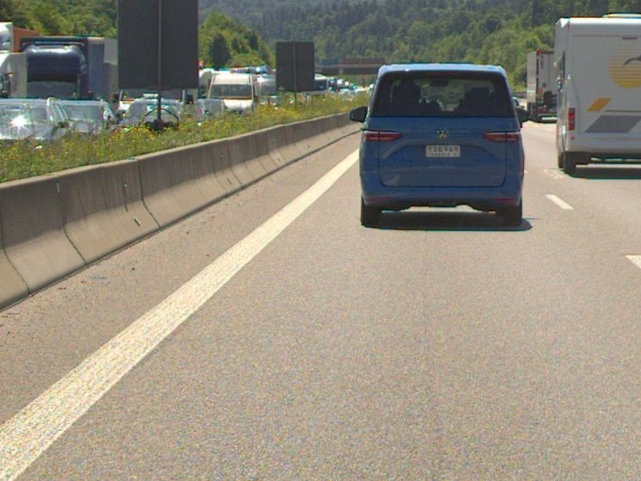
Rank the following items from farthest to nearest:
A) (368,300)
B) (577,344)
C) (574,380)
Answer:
(368,300), (577,344), (574,380)

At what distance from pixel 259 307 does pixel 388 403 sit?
6.46 meters

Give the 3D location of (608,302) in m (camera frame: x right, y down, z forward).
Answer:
(2.12, 0.46, 21.16)

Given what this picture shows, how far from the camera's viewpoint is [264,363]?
16.2 meters

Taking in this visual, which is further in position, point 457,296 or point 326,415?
point 457,296

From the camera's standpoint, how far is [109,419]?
13.6m

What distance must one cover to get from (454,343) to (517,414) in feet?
12.7

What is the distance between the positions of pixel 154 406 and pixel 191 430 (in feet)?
2.90

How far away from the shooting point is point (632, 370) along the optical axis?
629 inches

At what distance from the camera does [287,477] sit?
11.4m

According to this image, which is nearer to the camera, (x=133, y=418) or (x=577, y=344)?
(x=133, y=418)

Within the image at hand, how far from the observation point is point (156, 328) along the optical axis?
18.4 m

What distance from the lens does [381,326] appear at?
18709 millimetres

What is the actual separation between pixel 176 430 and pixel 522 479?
211cm

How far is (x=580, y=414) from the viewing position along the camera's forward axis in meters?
13.8

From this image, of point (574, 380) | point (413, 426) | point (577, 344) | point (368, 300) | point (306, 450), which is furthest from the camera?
point (368, 300)

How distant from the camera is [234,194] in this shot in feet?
129

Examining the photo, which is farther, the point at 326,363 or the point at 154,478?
the point at 326,363

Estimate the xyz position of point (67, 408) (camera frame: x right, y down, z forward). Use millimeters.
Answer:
(-1207, 794, 13926)

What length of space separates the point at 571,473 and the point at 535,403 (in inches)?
102

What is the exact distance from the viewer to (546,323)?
19.4m

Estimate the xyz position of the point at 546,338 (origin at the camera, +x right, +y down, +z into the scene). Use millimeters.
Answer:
(1409, 608, 18006)

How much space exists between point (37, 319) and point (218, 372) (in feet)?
12.2
